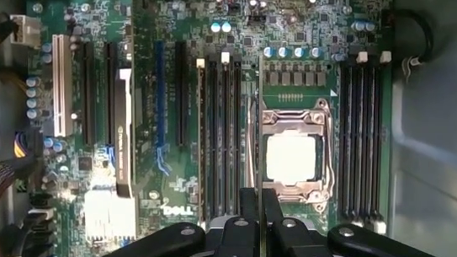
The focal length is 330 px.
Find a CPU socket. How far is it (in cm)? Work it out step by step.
Pixel: (294, 154)
Edge pixels: (292, 109), (297, 202)
Span in pixels = √((297 - 292)² + (202 - 109)²) = 93 px
Real span ≈ 8.2 cm
Distance = focal length × real span / span in pixels = 330 × 8.2 / 93 = 29.1 cm
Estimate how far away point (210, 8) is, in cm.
28.9
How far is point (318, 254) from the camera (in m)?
0.09
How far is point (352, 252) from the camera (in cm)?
9.4
